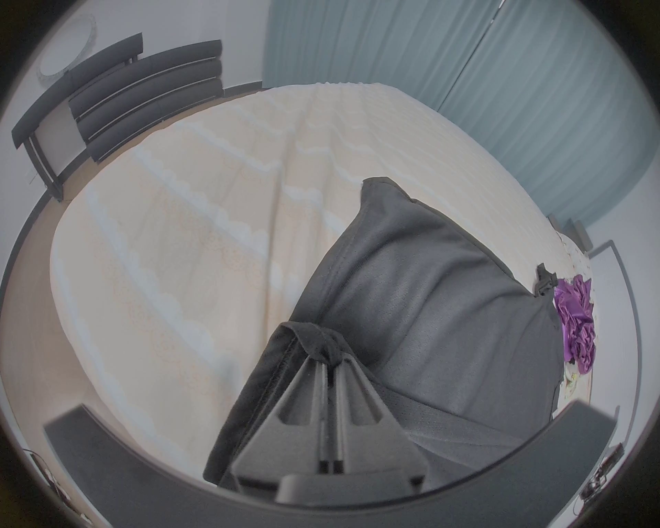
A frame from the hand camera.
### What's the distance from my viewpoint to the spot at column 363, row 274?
136 millimeters

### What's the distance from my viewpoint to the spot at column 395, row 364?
109 millimeters

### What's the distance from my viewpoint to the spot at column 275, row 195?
153 millimeters

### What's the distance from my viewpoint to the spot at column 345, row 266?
131 millimeters

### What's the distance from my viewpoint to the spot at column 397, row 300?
132 millimeters

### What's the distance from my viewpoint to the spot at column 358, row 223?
153 millimeters

